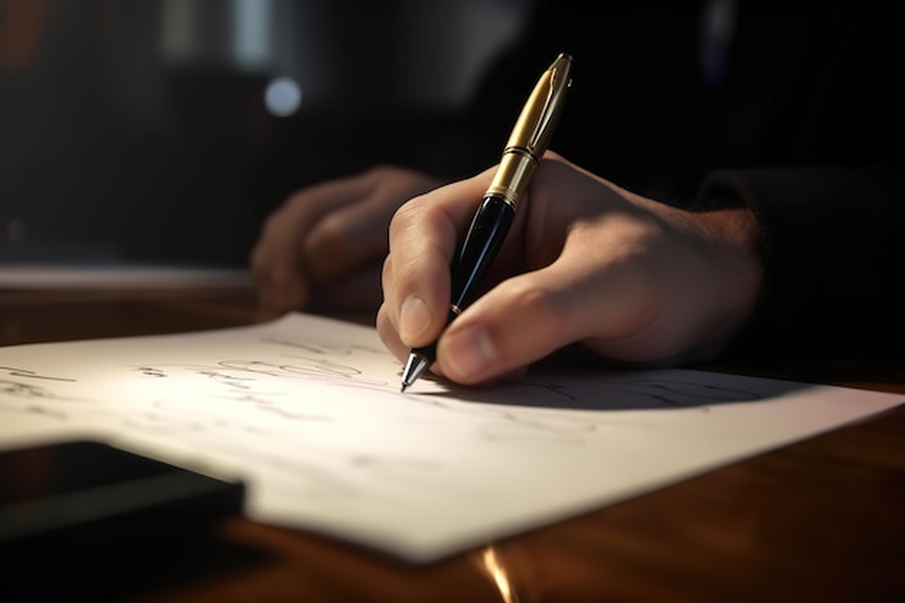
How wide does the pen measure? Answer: 11 mm
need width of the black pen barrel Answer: 11 mm
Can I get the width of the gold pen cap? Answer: 13 mm
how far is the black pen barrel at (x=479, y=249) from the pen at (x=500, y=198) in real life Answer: 21 mm
